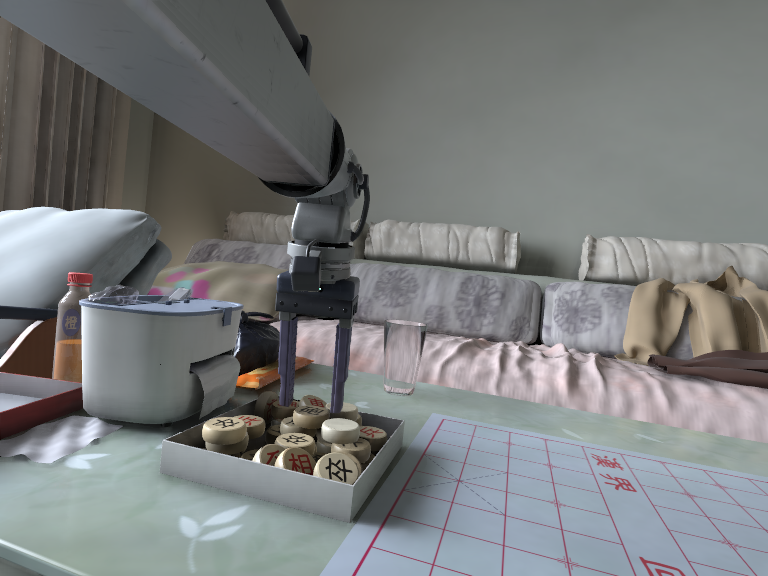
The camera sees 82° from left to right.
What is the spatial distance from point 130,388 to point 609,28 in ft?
7.316

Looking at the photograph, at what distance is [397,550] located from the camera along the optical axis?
33.3 cm

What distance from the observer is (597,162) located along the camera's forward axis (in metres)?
1.900

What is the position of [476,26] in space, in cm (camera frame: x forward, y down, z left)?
(205.7, -121.2, -42.9)

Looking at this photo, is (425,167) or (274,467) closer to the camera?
(274,467)

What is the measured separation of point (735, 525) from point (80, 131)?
2.588 metres

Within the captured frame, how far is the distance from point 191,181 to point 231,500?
2.486m

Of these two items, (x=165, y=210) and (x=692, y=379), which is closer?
(x=692, y=379)

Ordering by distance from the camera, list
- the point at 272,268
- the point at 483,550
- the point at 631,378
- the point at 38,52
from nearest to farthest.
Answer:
the point at 483,550
the point at 631,378
the point at 272,268
the point at 38,52

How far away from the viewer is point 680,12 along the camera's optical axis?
5.944 feet

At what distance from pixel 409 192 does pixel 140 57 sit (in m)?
2.042

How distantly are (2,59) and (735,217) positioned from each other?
9.816ft

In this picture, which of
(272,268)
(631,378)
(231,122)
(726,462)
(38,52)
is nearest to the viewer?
(231,122)

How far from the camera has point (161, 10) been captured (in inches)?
5.08

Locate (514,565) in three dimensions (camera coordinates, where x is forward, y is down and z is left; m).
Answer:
(0.330, 0.206, -0.097)

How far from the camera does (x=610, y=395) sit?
104.9cm

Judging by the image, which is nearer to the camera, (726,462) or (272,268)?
(726,462)

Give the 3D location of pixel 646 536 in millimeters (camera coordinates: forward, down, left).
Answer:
(391, 219, -231)

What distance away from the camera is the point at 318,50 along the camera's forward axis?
2296mm

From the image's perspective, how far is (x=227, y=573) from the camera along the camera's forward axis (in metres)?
0.290

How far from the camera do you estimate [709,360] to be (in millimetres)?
1198

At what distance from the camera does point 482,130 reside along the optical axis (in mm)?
2045

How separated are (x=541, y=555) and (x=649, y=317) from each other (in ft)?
4.168
